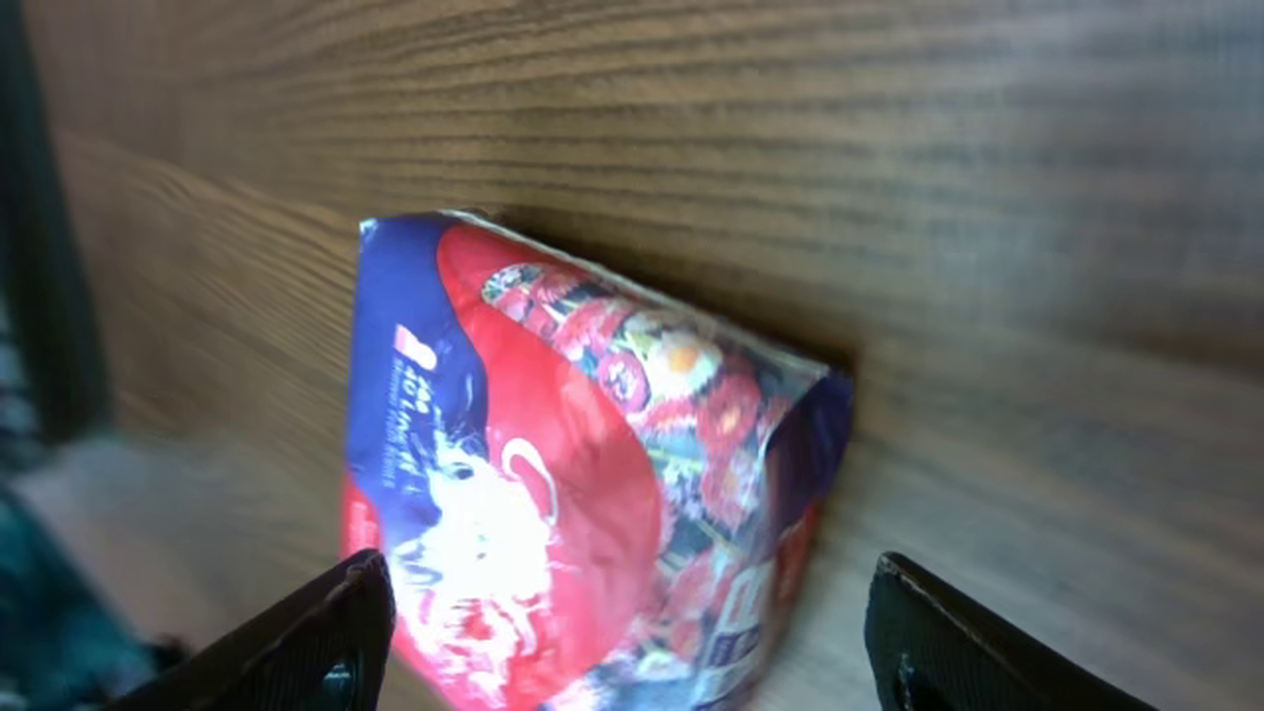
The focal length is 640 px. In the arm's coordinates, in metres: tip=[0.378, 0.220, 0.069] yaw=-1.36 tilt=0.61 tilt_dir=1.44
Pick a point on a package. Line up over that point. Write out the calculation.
Package: pixel (595, 443)
Spot straight below the gripper: (701, 520)
Offset right in the image ≈ -0.021 m
Offset up in the image ≈ 0.012 m
Image right, in the arm's axes = (cos(yaw), sin(yaw)) = (cos(-1.36), sin(-1.36)) = (0.209, -0.978)
Image up, in the arm's axes = (-sin(yaw), cos(yaw)) = (0.978, 0.209)
Move = offset right × image right + offset up × image up = -0.021 × (0.209, -0.978) + 0.012 × (0.978, 0.209) = (0.007, 0.023) m
Target = tip + move = (0.378, 0.220) + (0.007, 0.023) = (0.385, 0.243) m
Length of the move = √(0.007² + 0.023²) = 0.024 m
Already lined up (within 0.02 m)? 0.024 ≥ 0.02, so no
